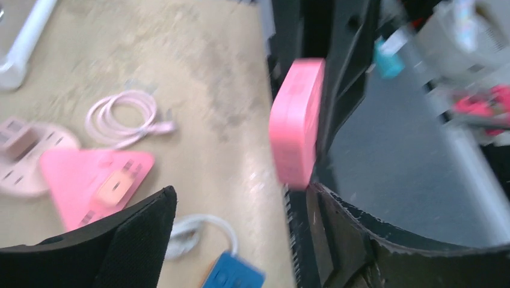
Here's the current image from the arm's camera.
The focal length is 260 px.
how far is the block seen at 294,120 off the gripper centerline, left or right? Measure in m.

0.024 m right

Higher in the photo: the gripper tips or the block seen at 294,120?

the block seen at 294,120

